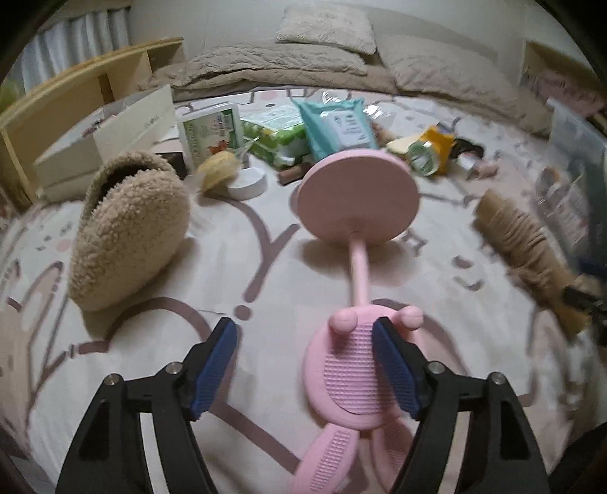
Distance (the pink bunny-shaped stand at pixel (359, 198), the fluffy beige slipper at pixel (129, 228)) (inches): 6.5
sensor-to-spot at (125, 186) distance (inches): 4.9
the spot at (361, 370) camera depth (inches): 4.5
